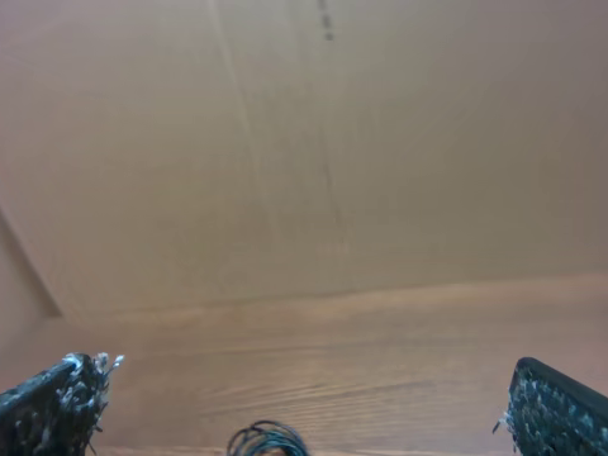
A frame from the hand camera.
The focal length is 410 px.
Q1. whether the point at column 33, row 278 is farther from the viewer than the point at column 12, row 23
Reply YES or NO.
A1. YES

